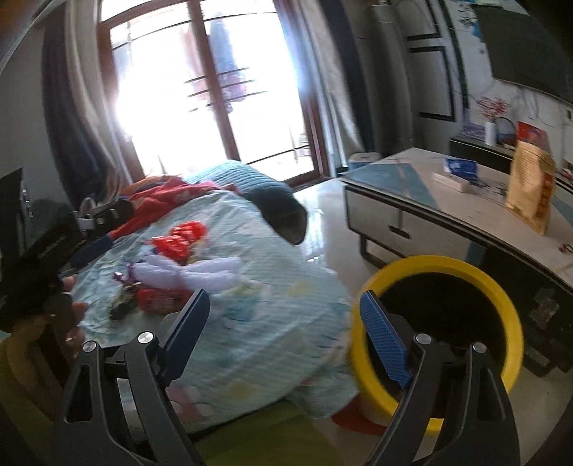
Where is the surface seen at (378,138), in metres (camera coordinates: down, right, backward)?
(-0.962, 0.917, -1.884)

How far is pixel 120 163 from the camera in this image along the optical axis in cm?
122.9

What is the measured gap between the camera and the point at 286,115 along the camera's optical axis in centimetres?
181.7

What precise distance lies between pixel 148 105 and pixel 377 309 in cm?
191.3

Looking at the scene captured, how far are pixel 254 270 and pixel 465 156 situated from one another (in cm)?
186.3

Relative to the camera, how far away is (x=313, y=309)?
0.23 m

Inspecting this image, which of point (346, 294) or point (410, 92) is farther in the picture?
point (410, 92)

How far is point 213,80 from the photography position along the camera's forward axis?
136.0 cm

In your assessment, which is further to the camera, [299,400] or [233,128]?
[233,128]

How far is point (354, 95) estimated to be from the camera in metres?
1.57

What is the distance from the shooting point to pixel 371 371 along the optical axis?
18.9cm

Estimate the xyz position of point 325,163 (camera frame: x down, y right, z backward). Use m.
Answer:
(-0.719, 0.407, -2.103)

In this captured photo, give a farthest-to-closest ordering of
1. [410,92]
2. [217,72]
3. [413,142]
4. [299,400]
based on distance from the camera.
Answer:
[413,142]
[410,92]
[217,72]
[299,400]

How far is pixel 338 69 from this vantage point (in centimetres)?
138.3

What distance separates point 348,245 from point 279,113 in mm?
1351

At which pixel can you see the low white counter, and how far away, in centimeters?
(411, 204), 64.7 centimeters

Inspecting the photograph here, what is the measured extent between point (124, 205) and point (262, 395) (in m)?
0.21

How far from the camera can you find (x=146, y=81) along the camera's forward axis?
1140mm
